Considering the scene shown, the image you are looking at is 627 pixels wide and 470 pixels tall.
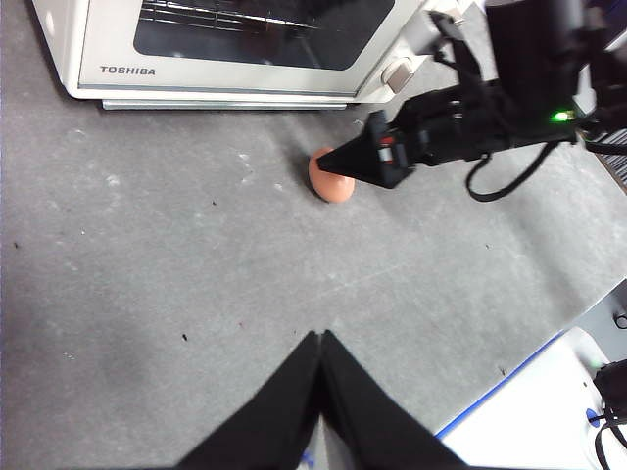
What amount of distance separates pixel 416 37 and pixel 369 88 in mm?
90

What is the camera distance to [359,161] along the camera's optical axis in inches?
16.42

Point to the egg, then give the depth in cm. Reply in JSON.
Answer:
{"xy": [328, 182], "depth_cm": 43.7}

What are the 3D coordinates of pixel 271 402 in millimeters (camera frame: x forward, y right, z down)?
(84, -9, 31)

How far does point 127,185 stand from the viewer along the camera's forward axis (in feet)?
1.160

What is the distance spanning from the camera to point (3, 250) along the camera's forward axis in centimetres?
28.6

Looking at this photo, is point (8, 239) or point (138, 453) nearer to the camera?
point (138, 453)

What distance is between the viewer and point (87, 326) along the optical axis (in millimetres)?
288

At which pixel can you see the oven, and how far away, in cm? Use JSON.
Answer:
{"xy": [119, 69], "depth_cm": 33.7}

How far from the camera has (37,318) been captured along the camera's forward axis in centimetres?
27.6

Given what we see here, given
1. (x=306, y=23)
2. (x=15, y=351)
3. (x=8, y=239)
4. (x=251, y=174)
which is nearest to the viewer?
(x=15, y=351)

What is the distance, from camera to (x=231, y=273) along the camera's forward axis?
0.360 metres

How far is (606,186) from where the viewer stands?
33.61 inches

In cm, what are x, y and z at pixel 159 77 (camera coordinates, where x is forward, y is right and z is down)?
(36.2, -13.1, -12.8)

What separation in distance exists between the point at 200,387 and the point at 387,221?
0.269 meters

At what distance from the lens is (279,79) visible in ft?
1.419

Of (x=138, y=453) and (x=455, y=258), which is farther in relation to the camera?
(x=455, y=258)

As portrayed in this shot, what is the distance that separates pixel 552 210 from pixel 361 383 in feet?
2.307

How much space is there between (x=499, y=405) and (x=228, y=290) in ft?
0.929
